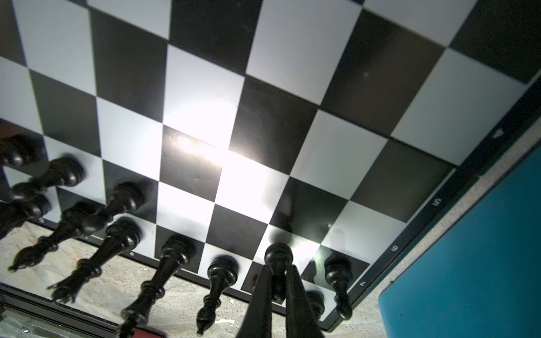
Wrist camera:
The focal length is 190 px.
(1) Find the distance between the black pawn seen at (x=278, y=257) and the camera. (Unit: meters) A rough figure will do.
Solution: 0.10 meters
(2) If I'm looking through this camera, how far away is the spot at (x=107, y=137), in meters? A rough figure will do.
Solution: 0.10 meters
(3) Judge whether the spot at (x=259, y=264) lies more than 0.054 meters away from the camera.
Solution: Yes
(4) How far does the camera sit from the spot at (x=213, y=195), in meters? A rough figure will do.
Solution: 0.10 meters
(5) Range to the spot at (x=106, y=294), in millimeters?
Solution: 195 millimeters
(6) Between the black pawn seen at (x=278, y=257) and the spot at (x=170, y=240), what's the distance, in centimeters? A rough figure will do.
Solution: 7 centimeters
